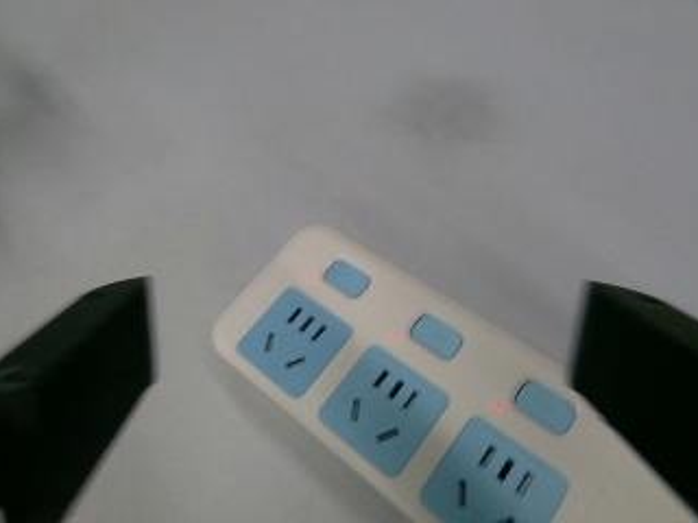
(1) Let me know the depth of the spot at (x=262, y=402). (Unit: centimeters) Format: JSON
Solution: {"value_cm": 20}
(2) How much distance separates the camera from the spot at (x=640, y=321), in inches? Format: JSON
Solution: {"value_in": 3}
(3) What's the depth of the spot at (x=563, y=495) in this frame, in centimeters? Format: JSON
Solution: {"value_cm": 15}
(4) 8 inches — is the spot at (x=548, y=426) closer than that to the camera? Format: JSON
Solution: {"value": true}
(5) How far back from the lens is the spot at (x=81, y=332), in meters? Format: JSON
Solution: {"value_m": 0.07}
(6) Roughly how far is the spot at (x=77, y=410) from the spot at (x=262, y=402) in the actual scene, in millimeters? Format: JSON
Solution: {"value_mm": 141}
